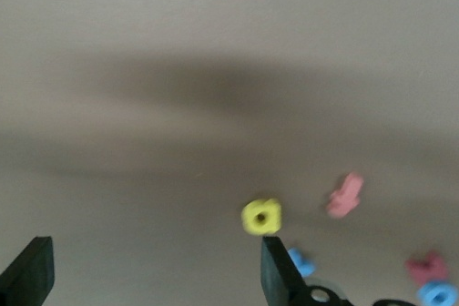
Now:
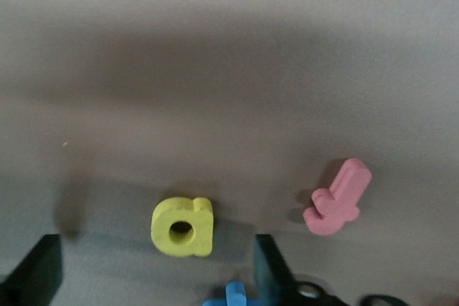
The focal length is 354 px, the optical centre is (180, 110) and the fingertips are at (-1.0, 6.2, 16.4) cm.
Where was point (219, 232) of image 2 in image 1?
[284, 216]
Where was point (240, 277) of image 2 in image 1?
[298, 244]
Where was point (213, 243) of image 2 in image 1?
[281, 223]
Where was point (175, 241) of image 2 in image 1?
[257, 224]
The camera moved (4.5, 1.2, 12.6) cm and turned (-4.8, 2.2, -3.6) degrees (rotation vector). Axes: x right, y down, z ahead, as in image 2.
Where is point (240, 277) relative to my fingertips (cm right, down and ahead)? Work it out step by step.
In image 1: (298, 244)
Lens distortion: small
With the camera's turn undone = (298, 244) rotated by (4.8, -2.2, 3.6) degrees = (273, 216)
Parallax in y = 216 − 277 = -61 px
Pixels from centre = 216 − 110 = 106 px
Depth = (focal length × move down − pixels from centre × move ahead) ÷ parallax = (354 × 1.2 − 106 × 12.6) ÷ (-61) = (424.8 − 1335.6) ÷ (-61) = -910.8 ÷ (-61) = 14.9 cm
Right of the camera = (x − centre x) × depth ÷ focal length = (240 − 180) × 14.9 ÷ 354 = 2.5 cm
Down from the camera = (y − centre y) × depth ÷ focal length = (277 − 110) × 14.9 ÷ 354 = 7.0 cm
From the fingertips = (right, down, depth) − fingertips = (2.5, 7.0, 14.9) − (-1.0, 6.2, 16.4) = (3.5, 0.8, -1.5) cm
Between the fingers? maybe
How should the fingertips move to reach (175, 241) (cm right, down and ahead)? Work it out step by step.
In image 1: (257, 224)
Lens distortion: small
With the camera's turn undone = (257, 224) rotated by (4.8, -2.2, 3.6) degrees = (235, 195)
Parallax in x = 235 − 175 = 60 px
Pixels from centre = 235 − 180 = 55 px
Depth = (focal length × move right − pixels from centre × move ahead) ÷ parallax = (354 × 4.5 − 55 × 12.6) ÷ 60 = (1593 − 693) ÷ 60 = 900 ÷ 60 = 15.0 cm
Right of the camera = (x − centre x) × depth ÷ focal length = (175 − 180) × 15.0 ÷ 354 = -0.2 cm
Down from the camera = (y − centre y) × depth ÷ focal length = (241 − 110) × 15.0 ÷ 354 = 5.6 cm
From the fingertips = (right, down, depth) − fingertips = (-0.2, 5.6, 15.0) − (-1.0, 6.2, 16.4) = (0.8, -0.6, -1.4) cm
Between the fingers? yes
